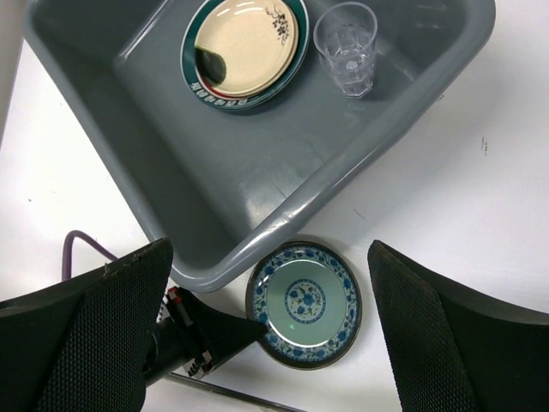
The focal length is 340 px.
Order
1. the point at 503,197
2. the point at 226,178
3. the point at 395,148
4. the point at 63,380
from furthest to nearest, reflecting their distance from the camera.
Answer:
the point at 226,178 > the point at 395,148 > the point at 503,197 > the point at 63,380

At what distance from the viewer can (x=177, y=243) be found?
34.8cm

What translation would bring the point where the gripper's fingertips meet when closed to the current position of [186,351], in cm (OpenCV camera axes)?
(-9.8, 14.1, 21.4)

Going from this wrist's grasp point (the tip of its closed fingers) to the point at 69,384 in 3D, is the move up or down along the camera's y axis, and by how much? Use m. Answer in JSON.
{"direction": "down", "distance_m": 0.024}

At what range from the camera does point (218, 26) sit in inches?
19.92

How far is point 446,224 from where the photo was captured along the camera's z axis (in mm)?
383

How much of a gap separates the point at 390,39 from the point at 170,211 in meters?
0.34

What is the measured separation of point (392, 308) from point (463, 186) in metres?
0.32

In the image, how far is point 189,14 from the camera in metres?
0.56

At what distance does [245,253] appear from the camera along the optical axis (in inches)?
11.79

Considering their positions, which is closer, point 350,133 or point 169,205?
point 169,205

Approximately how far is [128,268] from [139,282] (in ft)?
0.04

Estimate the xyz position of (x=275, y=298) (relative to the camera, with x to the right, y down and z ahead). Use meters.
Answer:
(-0.008, 0.122, 0.434)

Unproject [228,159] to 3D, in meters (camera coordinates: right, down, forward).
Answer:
(-0.078, -0.064, 0.488)

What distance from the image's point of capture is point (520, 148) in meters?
0.37

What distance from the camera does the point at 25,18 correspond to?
0.48 meters

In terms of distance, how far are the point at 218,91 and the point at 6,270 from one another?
53.8cm

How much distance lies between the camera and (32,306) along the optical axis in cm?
7.5

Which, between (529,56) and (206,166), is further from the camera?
(206,166)

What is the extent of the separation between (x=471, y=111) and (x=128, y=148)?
1.363 feet

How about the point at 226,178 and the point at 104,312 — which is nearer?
the point at 104,312

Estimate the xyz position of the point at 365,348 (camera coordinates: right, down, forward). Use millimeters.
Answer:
(98, 171, 394)

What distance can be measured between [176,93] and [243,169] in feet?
0.60

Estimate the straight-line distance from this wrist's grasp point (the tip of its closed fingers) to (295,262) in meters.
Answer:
0.29

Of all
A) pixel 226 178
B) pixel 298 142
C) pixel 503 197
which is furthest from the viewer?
pixel 226 178

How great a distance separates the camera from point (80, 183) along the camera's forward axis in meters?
0.59

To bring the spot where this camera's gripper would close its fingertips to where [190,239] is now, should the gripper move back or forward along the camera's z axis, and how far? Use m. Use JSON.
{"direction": "forward", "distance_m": 0.223}
